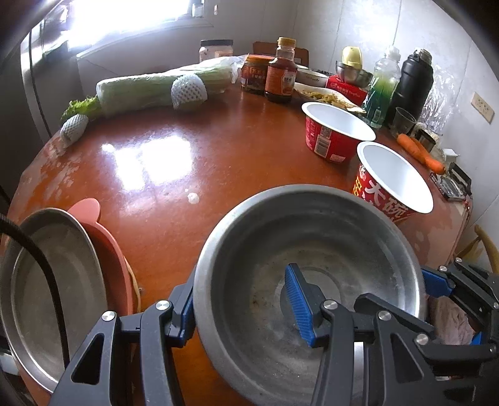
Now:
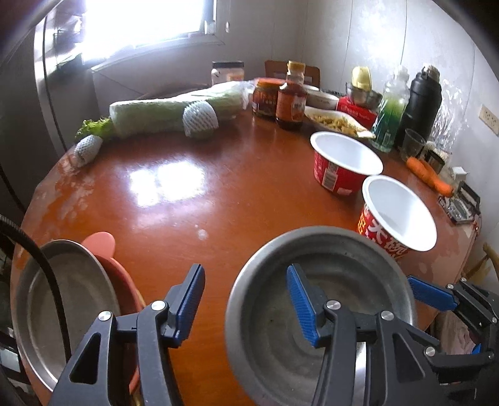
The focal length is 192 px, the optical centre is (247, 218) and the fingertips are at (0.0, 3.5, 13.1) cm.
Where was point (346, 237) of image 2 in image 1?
[341, 198]
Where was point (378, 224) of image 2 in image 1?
[376, 184]
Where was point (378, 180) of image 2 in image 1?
[372, 146]
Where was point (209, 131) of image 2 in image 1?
[197, 103]
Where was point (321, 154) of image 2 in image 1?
[313, 119]
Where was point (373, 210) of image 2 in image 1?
[370, 170]
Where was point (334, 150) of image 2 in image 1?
[326, 117]
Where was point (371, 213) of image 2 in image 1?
[368, 173]
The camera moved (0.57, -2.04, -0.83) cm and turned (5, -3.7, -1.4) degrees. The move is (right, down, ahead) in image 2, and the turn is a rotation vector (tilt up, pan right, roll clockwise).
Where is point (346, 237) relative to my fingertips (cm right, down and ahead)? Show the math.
Same point in image 1: (341, 198)
Lens distortion: too large to triangulate
Depth by eye ≈ 14.1 cm
Right of the camera ≈ 8.0 cm
Down from the camera ≈ 1.6 cm
Offset = (right, down, depth) - fingertips = (8.0, 1.6, 14.1) - (0.0, 3.5, 13.1) = (8.0, -1.9, 1.0) cm
Would closing now pinch that exact spot? no
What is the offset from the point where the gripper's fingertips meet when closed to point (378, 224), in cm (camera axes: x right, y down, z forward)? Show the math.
Same point in image 1: (376, 184)
Lens distortion: too large to triangulate
Depth by eye ≈ 14.6 cm
Right of the camera ≈ 12.0 cm
Down from the camera ≈ 0.6 cm
Offset = (right, down, depth) - fingertips = (12.0, 0.6, 14.6) - (0.0, 3.5, 13.1) = (12.0, -2.9, 1.5) cm
Would closing now pinch that exact spot? no
